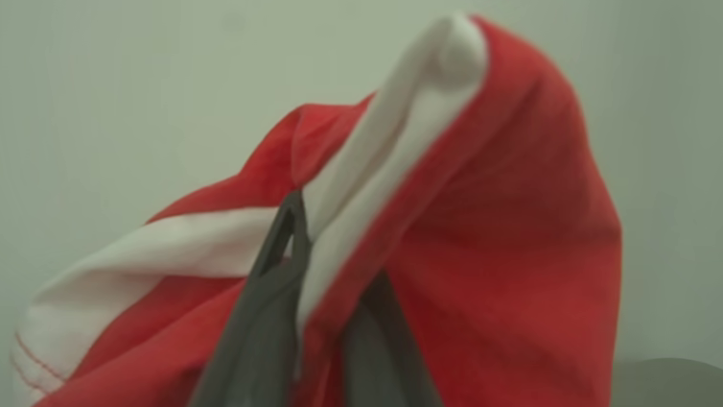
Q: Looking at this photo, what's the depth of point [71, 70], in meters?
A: 0.386 meters
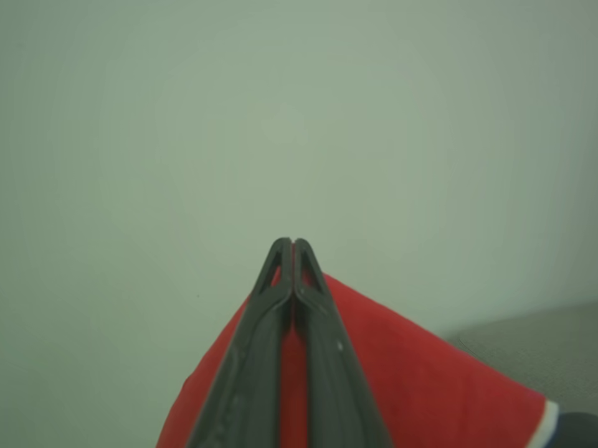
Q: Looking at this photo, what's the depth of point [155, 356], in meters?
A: 0.495 meters
